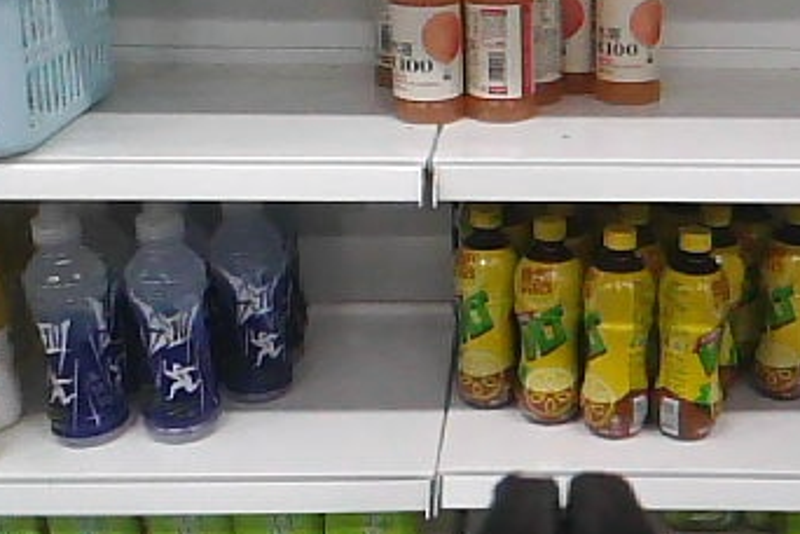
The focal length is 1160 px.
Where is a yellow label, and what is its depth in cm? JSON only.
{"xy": [693, 300], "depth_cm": 104.8}
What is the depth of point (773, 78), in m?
1.20
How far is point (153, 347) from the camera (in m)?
1.07
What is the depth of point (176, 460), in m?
1.08
